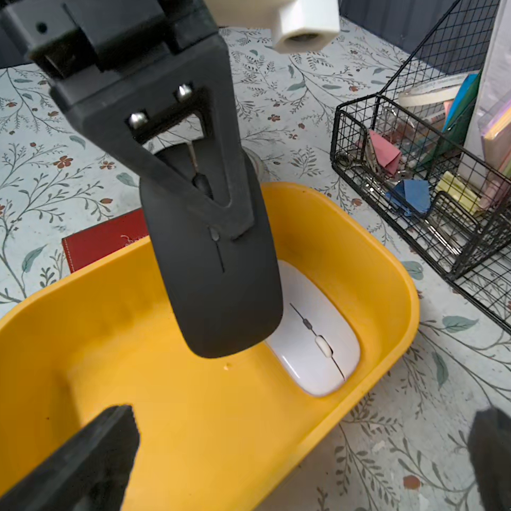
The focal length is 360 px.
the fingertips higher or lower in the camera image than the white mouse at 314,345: Lower.
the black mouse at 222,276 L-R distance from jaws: Left by 4 cm.
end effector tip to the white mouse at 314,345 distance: 16 cm.
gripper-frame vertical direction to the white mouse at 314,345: Down.
